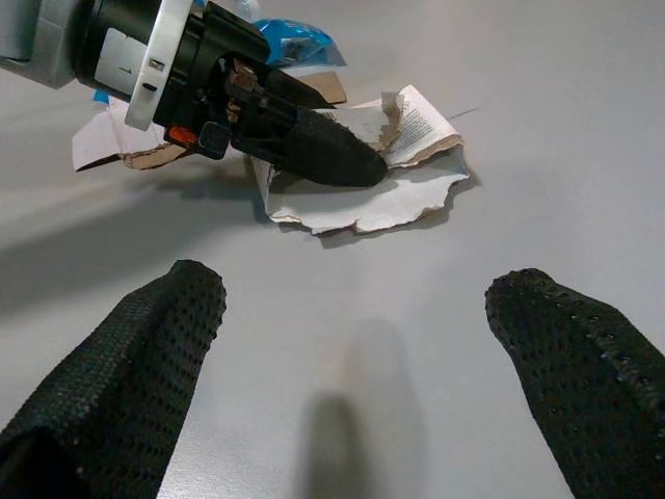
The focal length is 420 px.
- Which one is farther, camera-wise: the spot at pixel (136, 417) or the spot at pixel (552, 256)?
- The spot at pixel (552, 256)
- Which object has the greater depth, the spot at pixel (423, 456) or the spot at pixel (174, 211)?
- The spot at pixel (174, 211)
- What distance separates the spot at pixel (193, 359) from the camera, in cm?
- 8.5 cm
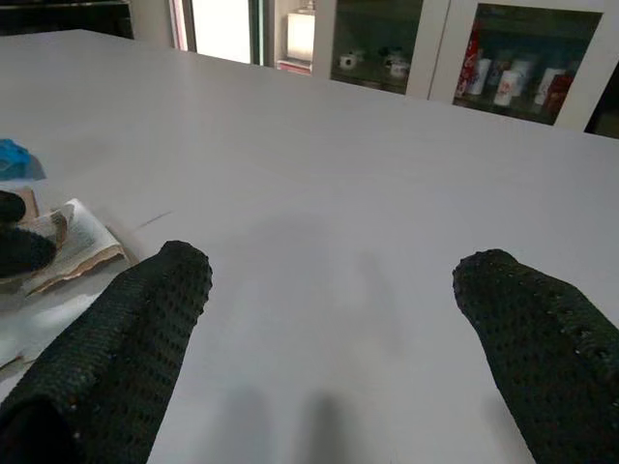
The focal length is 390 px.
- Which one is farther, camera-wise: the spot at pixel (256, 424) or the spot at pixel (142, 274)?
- The spot at pixel (256, 424)
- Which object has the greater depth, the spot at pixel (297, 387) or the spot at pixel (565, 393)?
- The spot at pixel (297, 387)
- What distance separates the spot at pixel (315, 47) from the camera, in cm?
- 106.5 cm
